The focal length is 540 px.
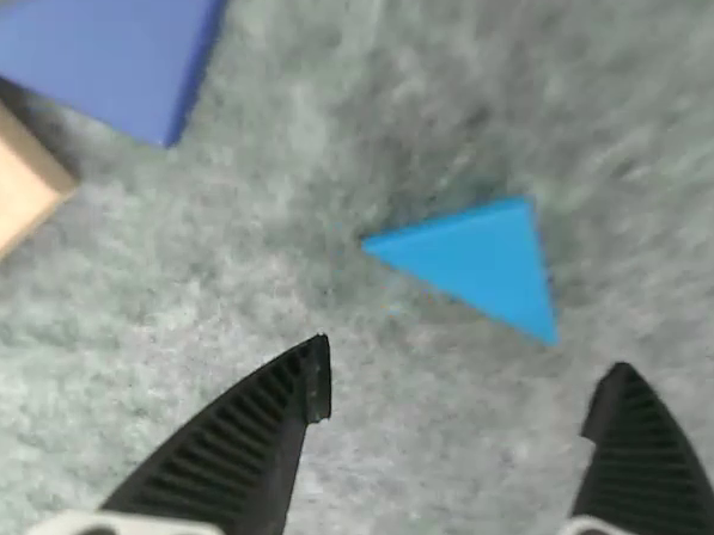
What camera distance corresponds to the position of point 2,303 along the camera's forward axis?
136 mm

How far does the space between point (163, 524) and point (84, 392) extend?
85 millimetres

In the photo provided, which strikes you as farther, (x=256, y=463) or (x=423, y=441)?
(x=423, y=441)

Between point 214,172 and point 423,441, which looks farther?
point 423,441

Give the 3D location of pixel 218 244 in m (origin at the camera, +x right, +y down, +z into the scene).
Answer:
(-0.032, -0.005, 0.124)

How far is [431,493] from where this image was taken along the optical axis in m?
0.148

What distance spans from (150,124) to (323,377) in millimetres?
62

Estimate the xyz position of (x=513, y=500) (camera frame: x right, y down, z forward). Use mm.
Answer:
(42, 62, 146)

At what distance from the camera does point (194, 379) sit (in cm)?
14.0

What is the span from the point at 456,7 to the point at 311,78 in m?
0.030

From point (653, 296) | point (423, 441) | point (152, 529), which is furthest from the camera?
point (423, 441)

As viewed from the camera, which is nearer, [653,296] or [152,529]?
[152,529]

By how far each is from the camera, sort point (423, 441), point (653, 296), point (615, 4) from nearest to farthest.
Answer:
point (615, 4) → point (653, 296) → point (423, 441)

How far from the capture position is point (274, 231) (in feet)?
0.397

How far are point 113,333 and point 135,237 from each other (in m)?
0.028

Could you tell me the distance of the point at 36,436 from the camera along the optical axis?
0.153 meters

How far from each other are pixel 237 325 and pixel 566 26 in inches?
3.73

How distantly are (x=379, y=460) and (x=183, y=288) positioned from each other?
0.223 feet

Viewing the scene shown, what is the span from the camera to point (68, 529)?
7.2 centimetres

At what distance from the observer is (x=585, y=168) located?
10.9cm

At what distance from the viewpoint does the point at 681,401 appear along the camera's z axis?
0.129 meters

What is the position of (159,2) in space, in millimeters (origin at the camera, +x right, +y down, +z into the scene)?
(-36, -48, 98)

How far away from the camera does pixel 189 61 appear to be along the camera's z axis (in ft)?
0.337
